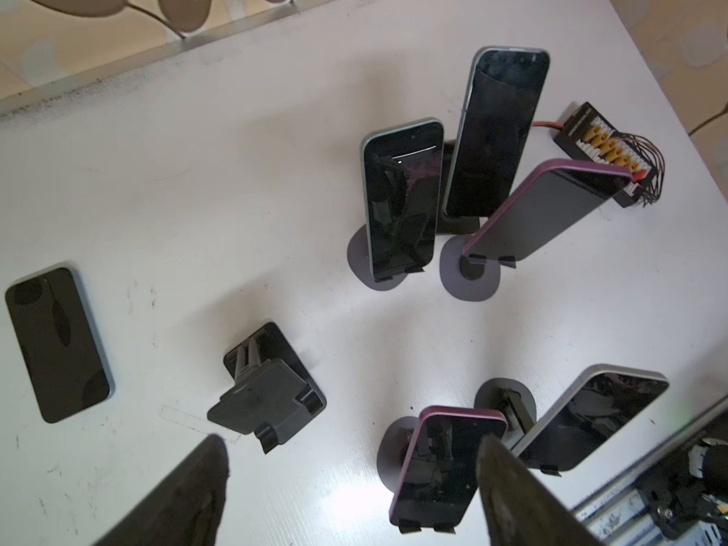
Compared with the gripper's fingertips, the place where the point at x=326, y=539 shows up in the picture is lower.
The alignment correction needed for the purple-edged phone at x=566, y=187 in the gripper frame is 161 mm right and 39 mm up.
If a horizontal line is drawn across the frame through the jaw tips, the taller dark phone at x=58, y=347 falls above it.
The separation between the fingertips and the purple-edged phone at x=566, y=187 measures 242 mm.
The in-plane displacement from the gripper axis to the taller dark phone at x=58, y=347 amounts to 319 mm left and 127 mm down.
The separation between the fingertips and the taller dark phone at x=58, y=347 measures 400 mm.
